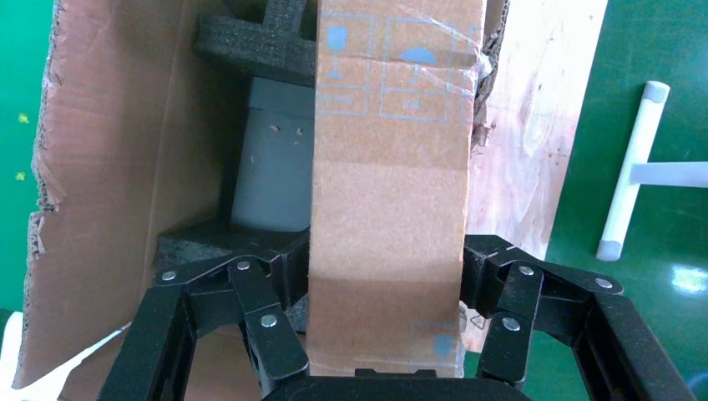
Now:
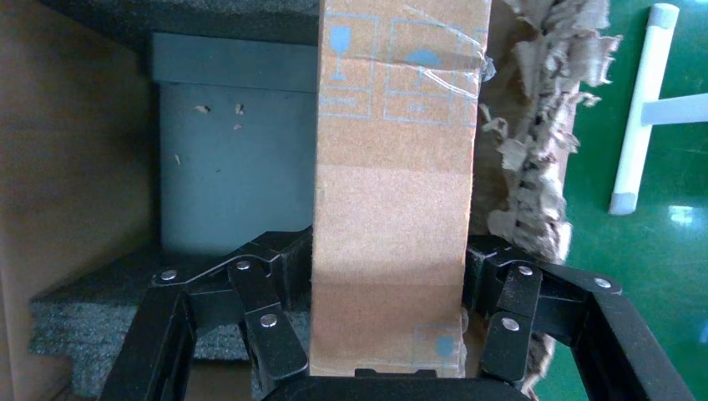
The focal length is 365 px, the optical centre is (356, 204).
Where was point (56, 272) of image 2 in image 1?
[171, 221]
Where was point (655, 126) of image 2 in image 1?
[643, 185]
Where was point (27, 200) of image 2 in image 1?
[168, 172]
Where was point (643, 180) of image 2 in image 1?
[628, 232]
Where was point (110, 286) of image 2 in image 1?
[201, 236]
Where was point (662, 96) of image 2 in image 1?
[651, 160]
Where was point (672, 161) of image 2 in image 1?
[657, 219]
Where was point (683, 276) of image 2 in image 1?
[662, 327]
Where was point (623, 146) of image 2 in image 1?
[612, 199]
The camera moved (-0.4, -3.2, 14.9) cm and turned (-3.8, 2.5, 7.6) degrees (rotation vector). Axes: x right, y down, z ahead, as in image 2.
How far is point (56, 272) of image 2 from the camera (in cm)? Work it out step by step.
Same point in image 1: (171, 221)
Lens distortion: small
Without the rotation = (171, 221) rotated by (3.8, -2.5, -7.6) degrees = (154, 223)
Shift in x = 154 - 56 = 98 px
Pixels from centre = 154 - 356 = -202 px
Depth = (focal length * move right - pixels from centre * move ahead) / shift = (365 * (-0.4) - (-202) * 14.9) / 98 = (-146 - (-3009.8)) / 98 = 2863.8 / 98 = 29.2 cm
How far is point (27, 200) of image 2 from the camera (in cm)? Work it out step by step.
Same point in image 1: (168, 172)
Lens distortion: small
Without the rotation = (168, 172) rotated by (3.8, -2.5, -7.6) degrees = (142, 174)
Shift in x = 142 - 27 = 115 px
Pixels from centre = 142 - 356 = -214 px
Depth = (focal length * move right - pixels from centre * move ahead) / shift = (365 * (-0.4) - (-214) * 14.9) / 115 = (-146 - (-3188.6)) / 115 = 3042.6 / 115 = 26.5 cm
